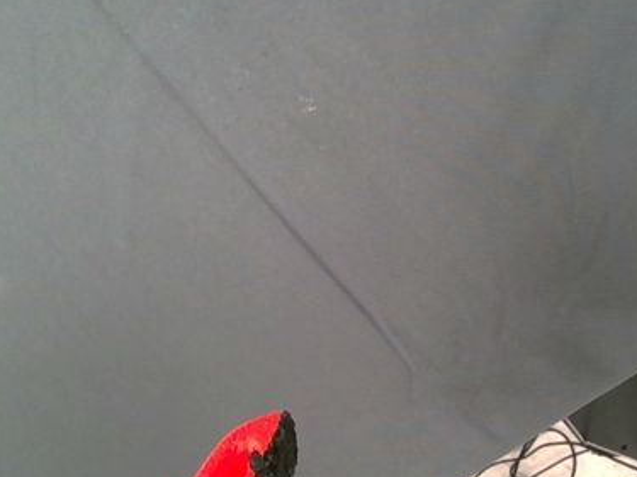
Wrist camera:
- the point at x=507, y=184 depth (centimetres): 28.6
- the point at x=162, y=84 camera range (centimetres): 30.5
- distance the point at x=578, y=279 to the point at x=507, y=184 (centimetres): 5.5
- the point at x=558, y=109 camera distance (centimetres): 27.4
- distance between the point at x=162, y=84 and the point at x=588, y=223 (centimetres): 19.7
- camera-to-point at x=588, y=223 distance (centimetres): 28.2
